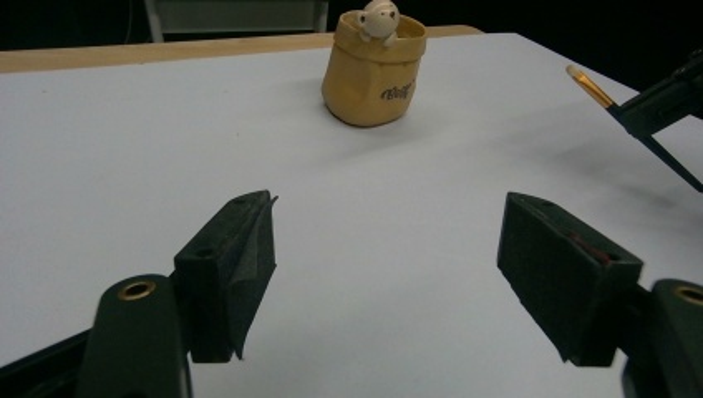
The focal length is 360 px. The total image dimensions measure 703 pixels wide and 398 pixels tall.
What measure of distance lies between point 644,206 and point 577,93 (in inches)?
8.74

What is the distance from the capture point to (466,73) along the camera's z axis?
1.495ft

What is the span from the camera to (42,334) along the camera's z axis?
155mm

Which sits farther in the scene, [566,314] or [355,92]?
[355,92]

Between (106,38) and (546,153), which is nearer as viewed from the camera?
(546,153)

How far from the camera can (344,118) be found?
0.316 m

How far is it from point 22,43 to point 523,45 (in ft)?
4.993

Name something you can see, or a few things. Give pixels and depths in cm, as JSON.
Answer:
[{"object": "cup", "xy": [373, 78], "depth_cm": 29.0}]

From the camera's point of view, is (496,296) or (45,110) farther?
(45,110)

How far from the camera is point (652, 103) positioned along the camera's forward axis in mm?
254

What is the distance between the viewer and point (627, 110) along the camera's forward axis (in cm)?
26.8

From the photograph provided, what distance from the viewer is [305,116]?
0.323 meters

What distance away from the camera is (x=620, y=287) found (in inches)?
2.61

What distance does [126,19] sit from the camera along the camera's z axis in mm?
1445

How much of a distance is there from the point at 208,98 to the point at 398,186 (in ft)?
0.619

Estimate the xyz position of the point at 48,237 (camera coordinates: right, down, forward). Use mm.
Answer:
(-162, 21, 190)

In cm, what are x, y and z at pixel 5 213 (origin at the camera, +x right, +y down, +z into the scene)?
(-19.1, 0.8, 19.7)

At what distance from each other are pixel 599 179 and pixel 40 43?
1.624 meters
